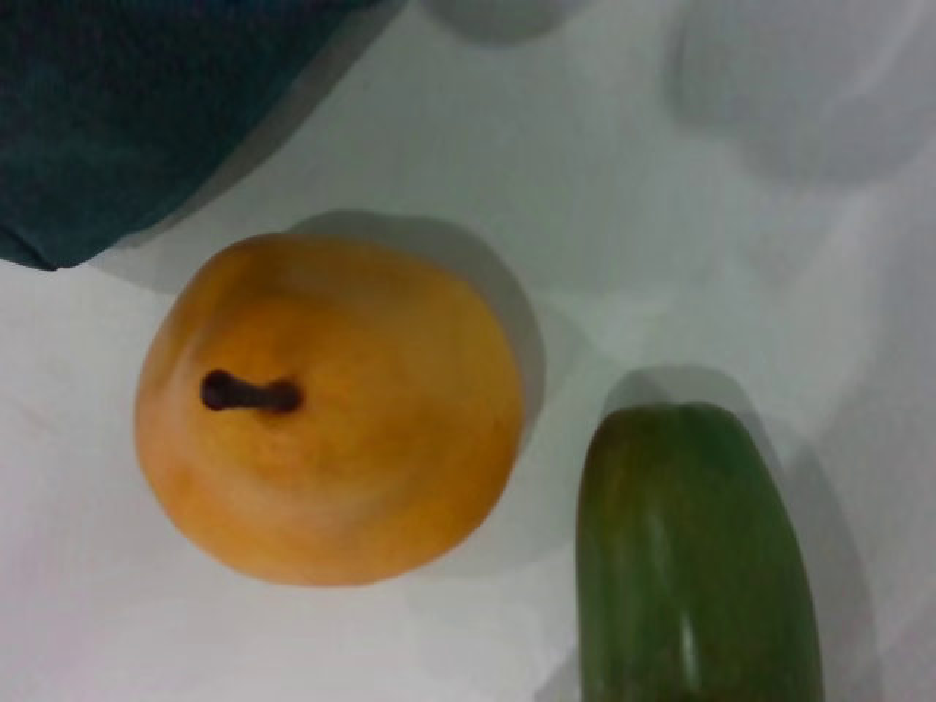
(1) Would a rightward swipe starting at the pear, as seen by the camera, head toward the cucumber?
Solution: yes
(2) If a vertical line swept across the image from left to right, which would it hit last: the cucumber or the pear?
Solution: the cucumber
